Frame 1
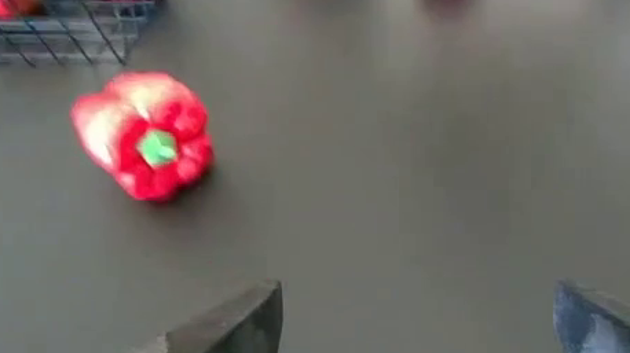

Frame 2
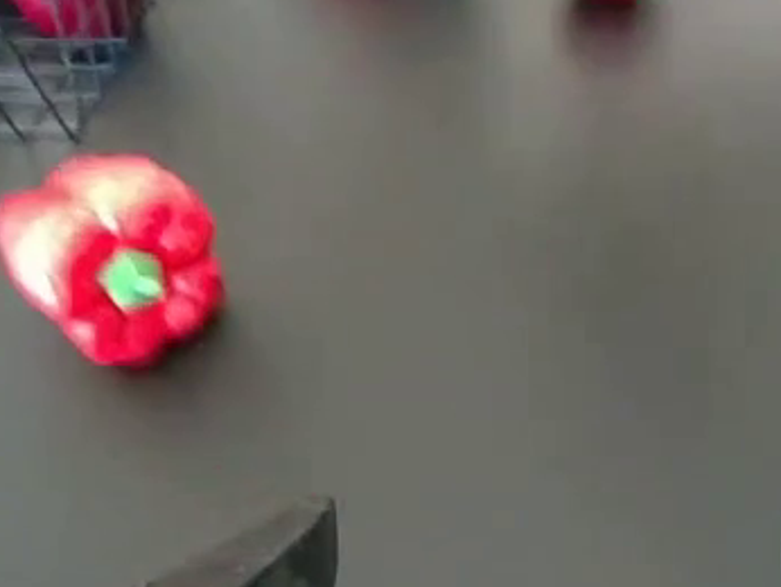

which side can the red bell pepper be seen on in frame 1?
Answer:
left
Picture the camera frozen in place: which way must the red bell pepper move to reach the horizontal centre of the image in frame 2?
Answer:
right
